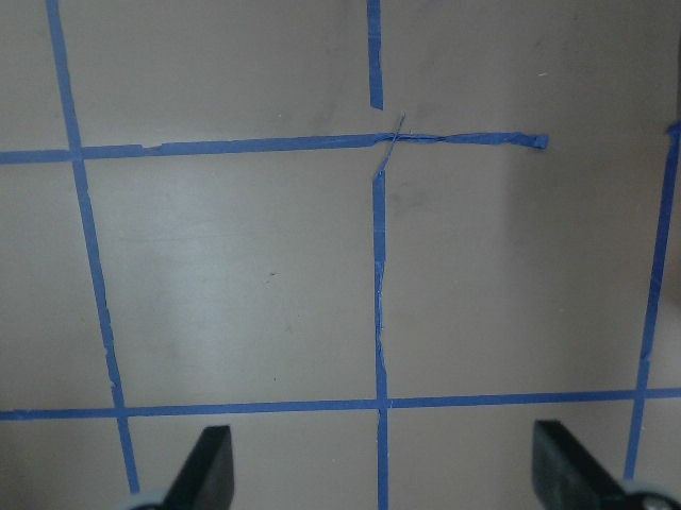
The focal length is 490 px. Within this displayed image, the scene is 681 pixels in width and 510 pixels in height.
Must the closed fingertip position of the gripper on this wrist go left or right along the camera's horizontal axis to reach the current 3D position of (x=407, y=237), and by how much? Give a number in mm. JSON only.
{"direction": "right", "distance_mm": 42}

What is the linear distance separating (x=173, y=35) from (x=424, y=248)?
0.257 m

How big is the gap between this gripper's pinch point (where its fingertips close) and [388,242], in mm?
267

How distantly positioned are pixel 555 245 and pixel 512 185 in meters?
0.066

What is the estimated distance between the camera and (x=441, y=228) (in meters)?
0.413

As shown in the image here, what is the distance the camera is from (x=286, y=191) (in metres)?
0.405

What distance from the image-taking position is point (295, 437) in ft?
1.549

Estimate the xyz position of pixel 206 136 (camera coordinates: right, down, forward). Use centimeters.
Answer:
(-10.7, -9.6, 39.3)

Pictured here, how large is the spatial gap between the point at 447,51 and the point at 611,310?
0.864ft

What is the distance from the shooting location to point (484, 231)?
0.413 metres

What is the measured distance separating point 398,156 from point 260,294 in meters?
0.166

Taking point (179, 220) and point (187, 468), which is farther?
point (179, 220)

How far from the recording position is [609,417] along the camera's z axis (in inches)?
18.26

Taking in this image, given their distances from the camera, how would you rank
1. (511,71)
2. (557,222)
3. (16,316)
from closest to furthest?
(511,71) < (557,222) < (16,316)

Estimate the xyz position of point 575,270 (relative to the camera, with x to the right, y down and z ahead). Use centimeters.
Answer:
(20.0, 1.2, 42.3)

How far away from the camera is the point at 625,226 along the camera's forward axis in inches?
16.20

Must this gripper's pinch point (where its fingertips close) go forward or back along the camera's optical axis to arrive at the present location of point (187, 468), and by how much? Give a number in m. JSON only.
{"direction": "back", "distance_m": 0.040}

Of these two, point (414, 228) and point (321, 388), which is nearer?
point (414, 228)

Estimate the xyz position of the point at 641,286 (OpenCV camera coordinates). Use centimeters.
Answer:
(25.9, 2.6, 42.6)

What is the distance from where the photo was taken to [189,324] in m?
0.439

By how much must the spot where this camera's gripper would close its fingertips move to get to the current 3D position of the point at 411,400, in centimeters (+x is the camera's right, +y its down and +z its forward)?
(5.2, 7.6, 30.0)

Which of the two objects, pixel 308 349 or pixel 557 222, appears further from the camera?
pixel 308 349

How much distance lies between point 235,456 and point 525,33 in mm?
448

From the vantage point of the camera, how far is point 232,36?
0.372m

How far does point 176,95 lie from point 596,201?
1.142 ft

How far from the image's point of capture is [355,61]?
0.376m

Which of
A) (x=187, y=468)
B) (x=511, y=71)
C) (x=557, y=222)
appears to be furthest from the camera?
(x=557, y=222)
